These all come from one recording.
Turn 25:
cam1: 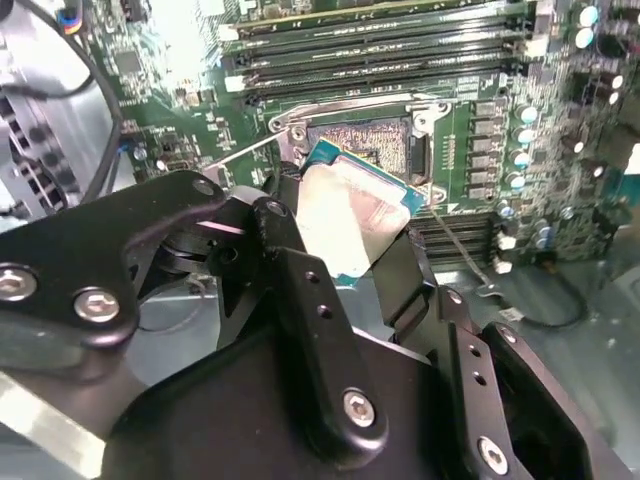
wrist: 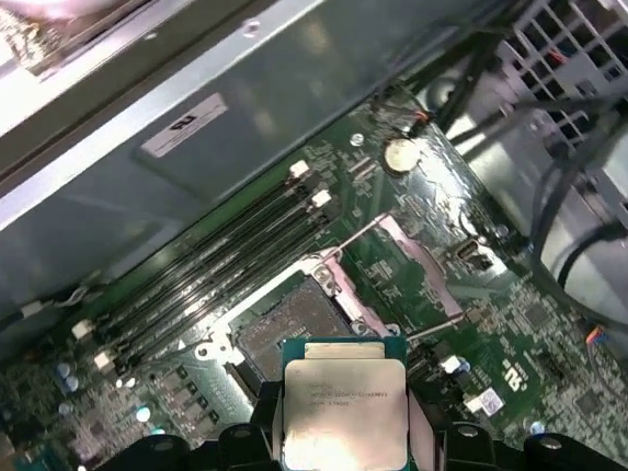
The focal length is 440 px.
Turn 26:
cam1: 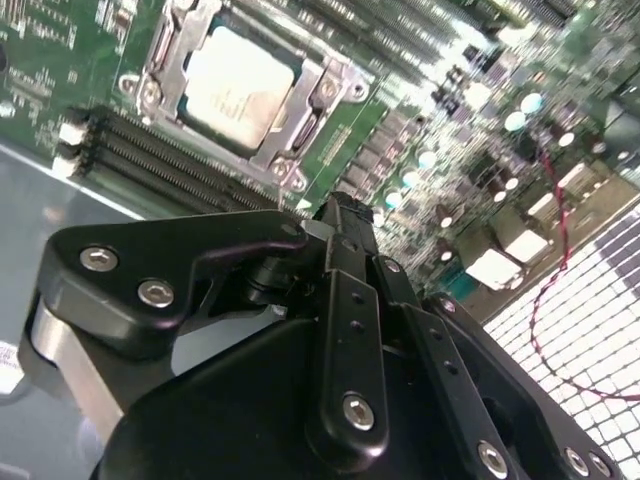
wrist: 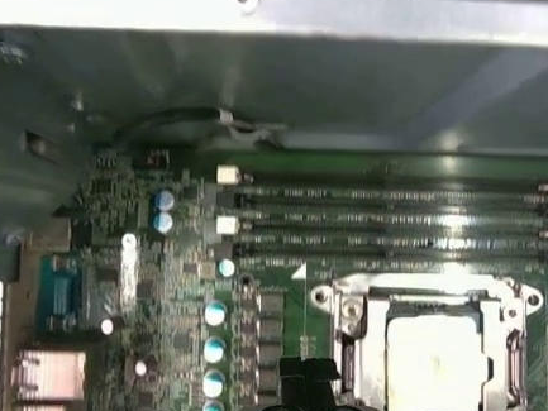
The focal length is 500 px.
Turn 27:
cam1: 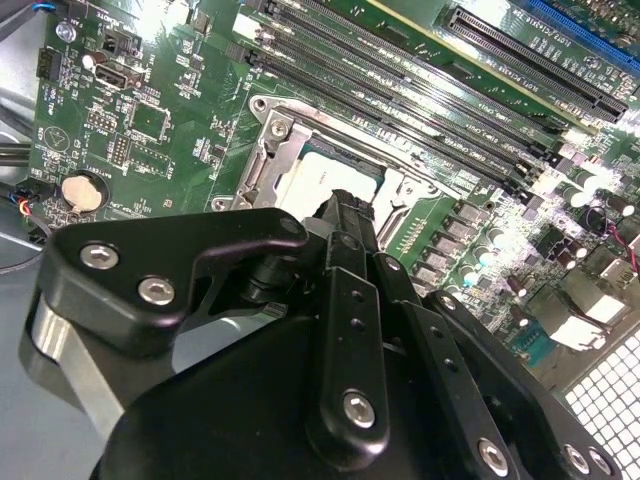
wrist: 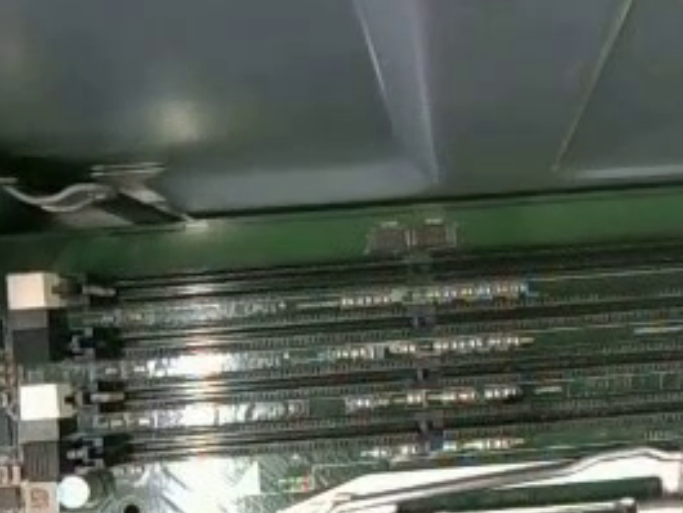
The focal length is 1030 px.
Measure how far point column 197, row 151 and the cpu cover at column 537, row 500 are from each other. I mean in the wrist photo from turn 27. Around 9.1 centimetres.
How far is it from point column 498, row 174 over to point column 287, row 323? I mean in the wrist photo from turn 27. Around 5.2 centimetres.
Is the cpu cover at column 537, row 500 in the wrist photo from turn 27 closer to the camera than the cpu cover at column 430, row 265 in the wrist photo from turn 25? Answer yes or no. Yes.
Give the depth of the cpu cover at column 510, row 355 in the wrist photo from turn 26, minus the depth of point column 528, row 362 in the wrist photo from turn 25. -3.6 centimetres.
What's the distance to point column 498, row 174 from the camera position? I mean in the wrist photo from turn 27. Around 18.2 centimetres.
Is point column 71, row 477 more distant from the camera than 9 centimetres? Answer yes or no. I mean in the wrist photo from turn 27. Yes.
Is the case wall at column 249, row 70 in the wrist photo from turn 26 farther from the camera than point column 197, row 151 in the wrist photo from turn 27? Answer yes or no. No.
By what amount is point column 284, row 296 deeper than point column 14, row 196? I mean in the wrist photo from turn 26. Around 8.3 centimetres.
